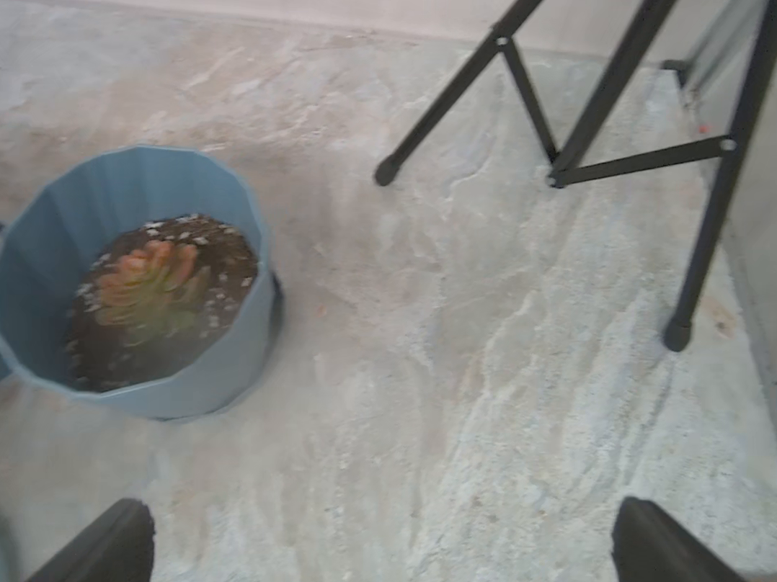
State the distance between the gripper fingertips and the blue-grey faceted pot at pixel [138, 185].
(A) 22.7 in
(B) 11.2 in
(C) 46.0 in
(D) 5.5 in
(B)
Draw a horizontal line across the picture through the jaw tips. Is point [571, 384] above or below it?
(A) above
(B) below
(A)
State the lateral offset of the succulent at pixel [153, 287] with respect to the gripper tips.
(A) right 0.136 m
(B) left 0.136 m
(B)
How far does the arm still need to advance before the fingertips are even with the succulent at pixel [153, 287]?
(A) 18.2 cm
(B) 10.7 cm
(A)
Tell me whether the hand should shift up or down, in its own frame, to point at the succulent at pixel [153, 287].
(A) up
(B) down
(B)
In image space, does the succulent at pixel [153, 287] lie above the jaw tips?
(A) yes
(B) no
(A)
